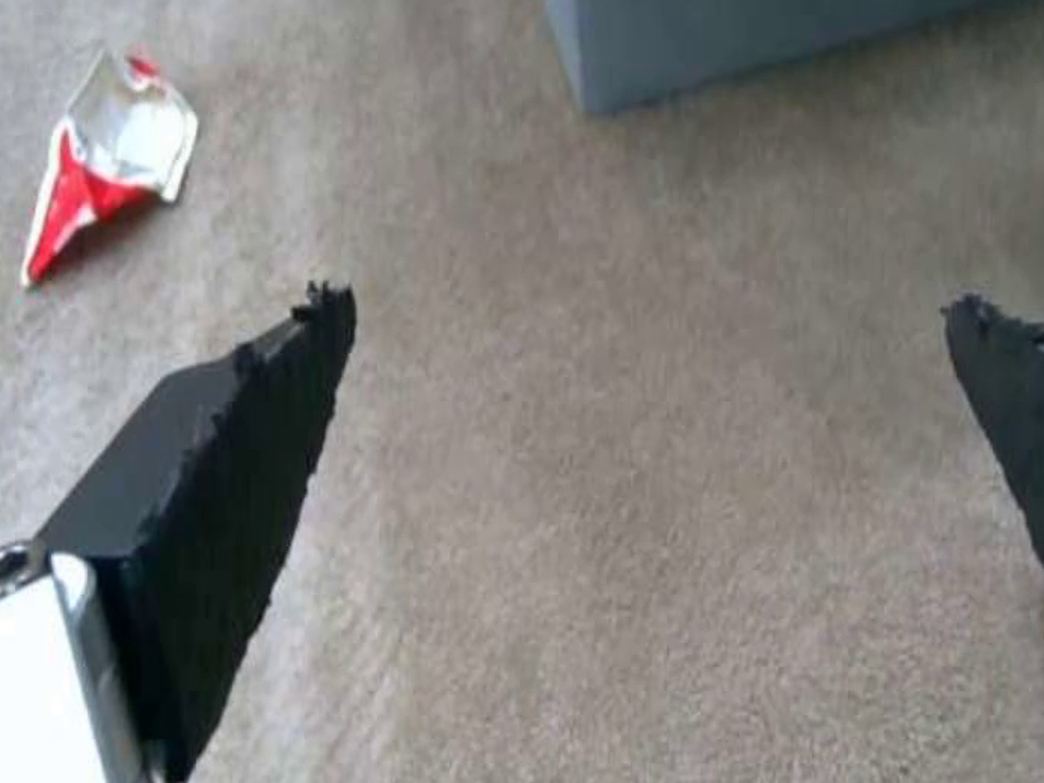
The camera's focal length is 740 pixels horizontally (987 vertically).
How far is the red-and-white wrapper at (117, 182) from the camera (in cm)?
56.0
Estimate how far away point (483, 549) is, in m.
0.400
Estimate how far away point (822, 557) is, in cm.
38.6
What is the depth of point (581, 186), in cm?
52.7
